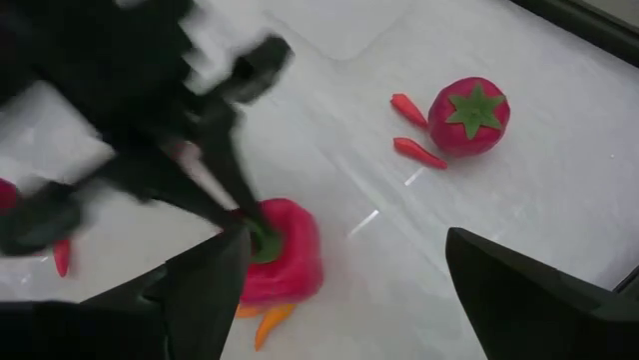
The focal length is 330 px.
(1) How much farther forward along the approach axis is the red pepper at 406,146 than the fingertips? [centimeters] Roughly is fine.
Solution: 22 centimeters.
